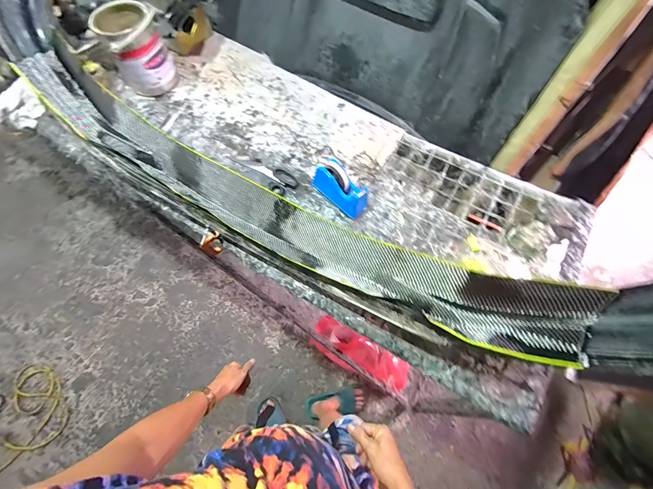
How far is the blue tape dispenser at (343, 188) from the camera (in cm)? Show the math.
Edge pixels: (317, 166), (365, 210)
Physical size across the line of sight ≈ 17.5 cm
Apparent size = √((365 - 317)² + (210 - 166)²) = 65 px
Focal length ≈ 310 px
Depth = focal length × physical size / apparent size = 310 × 17.5 / 65 = 83.5 cm
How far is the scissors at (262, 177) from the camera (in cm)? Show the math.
Edge pixels: (231, 159), (287, 191)
Physical size across the line of sight ≈ 19.2 cm
Apparent size = √((287 - 231)² + (191 - 159)²) = 64 px
Depth = focal length × physical size / apparent size = 310 × 19.2 / 64 = 93.0 cm
